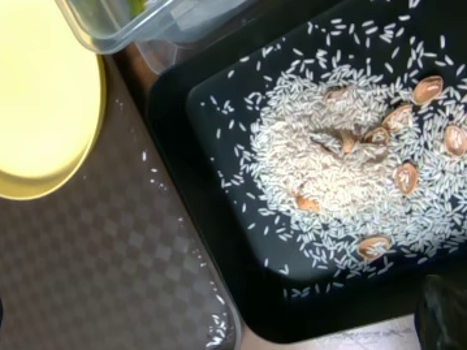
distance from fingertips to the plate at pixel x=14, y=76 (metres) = 0.324
